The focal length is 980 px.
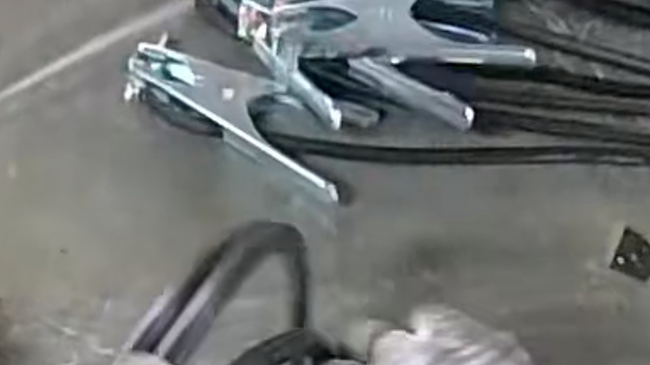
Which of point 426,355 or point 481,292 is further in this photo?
point 481,292

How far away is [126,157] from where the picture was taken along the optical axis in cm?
53.9

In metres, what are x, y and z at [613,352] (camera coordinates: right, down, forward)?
(0.152, 0.089, 0.514)

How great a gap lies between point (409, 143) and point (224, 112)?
0.10 meters

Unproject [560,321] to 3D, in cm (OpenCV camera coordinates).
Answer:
(12.5, 7.4, 51.7)

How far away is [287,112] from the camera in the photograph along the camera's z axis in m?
0.55

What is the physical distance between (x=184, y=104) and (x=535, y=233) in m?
0.20

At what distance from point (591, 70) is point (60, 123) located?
302 millimetres

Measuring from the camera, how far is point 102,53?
0.56 m

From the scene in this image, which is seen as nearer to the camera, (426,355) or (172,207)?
(426,355)

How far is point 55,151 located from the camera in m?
0.54

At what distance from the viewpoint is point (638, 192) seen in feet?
1.76

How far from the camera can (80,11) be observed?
1.850 ft

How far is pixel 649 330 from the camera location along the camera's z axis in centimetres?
51.7

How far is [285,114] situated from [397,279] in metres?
0.11

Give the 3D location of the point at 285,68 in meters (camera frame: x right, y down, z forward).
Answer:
(-0.020, -0.058, 0.501)

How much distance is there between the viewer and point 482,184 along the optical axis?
528 millimetres

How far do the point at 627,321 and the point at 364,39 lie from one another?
20.4cm

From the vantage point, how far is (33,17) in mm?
560

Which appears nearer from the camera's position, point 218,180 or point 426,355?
point 426,355
